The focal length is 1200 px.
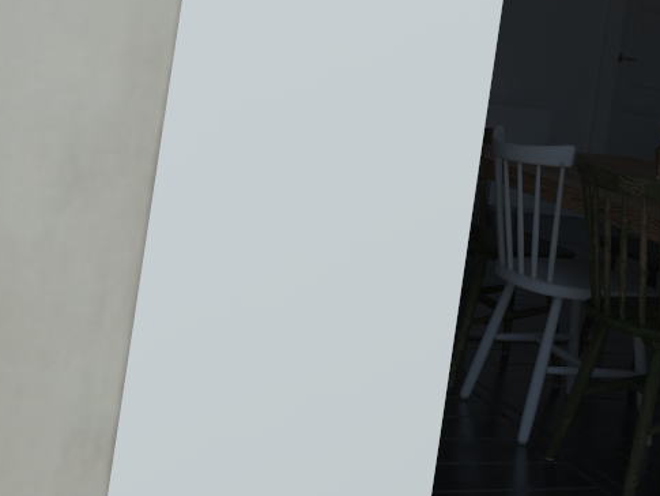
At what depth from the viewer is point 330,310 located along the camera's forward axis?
1166mm

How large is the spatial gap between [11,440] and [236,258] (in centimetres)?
24

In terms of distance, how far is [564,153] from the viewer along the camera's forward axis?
332 cm

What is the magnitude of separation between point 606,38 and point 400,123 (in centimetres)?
718

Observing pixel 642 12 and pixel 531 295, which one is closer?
pixel 531 295

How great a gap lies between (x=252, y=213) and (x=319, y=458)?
25 centimetres

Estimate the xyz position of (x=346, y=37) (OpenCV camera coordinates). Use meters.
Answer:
(0.01, -0.19, 1.11)

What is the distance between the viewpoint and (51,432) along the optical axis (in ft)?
3.31

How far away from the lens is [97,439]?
1.02 meters

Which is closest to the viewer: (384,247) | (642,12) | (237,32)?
(237,32)

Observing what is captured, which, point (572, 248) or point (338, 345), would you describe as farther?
point (572, 248)

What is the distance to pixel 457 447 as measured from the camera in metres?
3.39

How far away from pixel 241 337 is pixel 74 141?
0.89 feet

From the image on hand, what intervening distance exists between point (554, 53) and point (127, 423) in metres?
7.12

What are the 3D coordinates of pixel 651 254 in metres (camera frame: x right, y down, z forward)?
(1.12, 0.03, 4.21)

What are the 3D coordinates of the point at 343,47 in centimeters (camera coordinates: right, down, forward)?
(1, -18, 111)

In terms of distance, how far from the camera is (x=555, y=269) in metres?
3.69

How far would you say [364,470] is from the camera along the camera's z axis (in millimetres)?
1214

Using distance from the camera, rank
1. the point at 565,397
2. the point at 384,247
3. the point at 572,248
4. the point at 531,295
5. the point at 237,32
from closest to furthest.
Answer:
the point at 237,32
the point at 384,247
the point at 565,397
the point at 531,295
the point at 572,248

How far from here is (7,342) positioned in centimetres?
98

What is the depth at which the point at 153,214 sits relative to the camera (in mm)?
1091

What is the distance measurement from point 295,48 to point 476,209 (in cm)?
346

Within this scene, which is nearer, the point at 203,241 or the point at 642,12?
the point at 203,241
